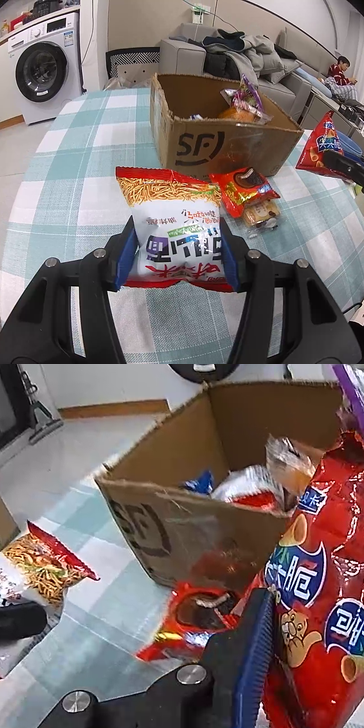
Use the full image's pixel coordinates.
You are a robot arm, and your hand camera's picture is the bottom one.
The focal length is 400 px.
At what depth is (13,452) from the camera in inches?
116.07

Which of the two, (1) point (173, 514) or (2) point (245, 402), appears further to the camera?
(2) point (245, 402)

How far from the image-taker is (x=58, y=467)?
233.5 centimetres

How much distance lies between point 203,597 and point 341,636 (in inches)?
7.05

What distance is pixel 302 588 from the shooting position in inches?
4.30

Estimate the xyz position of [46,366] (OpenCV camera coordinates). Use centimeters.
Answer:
(-121.5, -134.5, 286.6)

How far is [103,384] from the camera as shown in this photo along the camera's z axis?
252.8 cm

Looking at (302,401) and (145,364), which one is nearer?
(302,401)

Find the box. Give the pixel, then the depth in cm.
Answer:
(187, 520), 26.2 cm

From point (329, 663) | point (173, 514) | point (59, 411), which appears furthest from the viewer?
point (59, 411)

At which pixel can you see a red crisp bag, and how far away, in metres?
[346,597], 0.103 metres

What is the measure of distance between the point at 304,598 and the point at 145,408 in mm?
2483

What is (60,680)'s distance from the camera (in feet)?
1.08

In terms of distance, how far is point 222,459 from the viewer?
43.4cm

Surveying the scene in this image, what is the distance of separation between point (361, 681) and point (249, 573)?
0.531 ft

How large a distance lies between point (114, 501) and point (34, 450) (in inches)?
111.29

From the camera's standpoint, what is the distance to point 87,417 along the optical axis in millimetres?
2921

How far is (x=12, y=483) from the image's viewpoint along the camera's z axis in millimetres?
2471

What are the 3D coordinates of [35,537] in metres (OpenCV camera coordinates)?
(-0.106, -0.003, 0.267)
